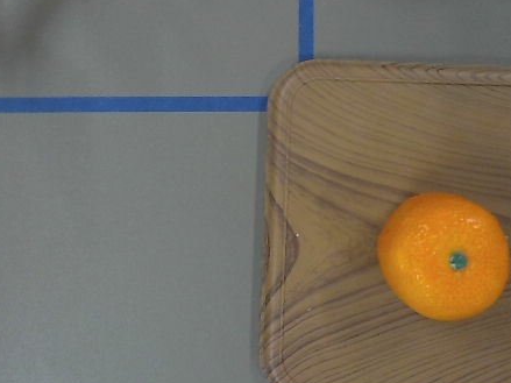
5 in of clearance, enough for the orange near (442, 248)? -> yes
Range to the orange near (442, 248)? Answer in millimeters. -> 295 mm
